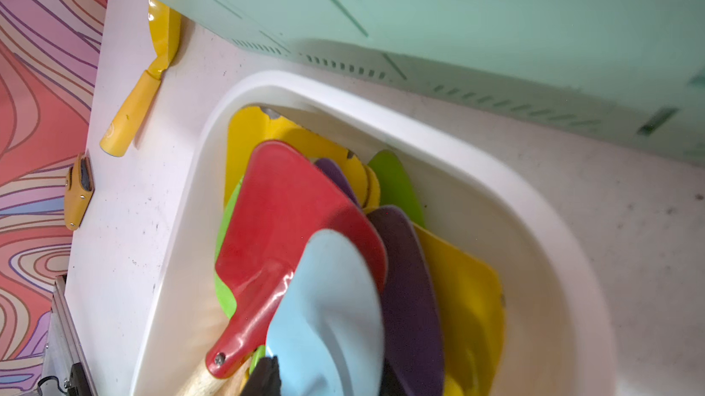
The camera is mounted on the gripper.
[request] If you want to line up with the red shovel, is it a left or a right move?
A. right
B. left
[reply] B
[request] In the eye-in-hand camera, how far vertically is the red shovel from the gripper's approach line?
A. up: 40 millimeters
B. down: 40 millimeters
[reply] A
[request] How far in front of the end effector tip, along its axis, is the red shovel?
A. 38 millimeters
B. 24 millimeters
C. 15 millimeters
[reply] A
